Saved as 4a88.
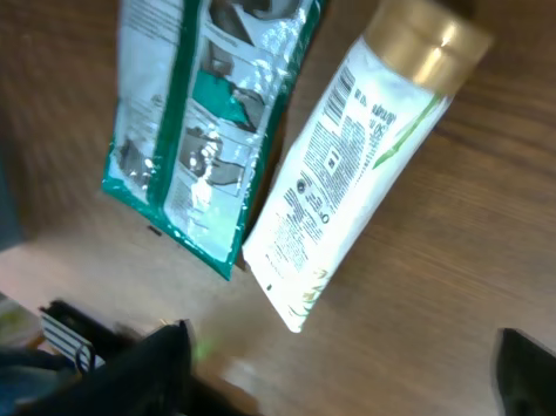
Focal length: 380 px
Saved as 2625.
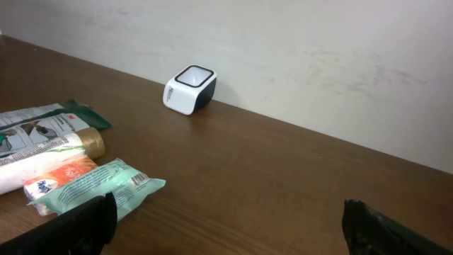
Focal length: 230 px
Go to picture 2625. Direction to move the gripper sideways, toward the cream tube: left.
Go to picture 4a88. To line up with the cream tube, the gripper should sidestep right.
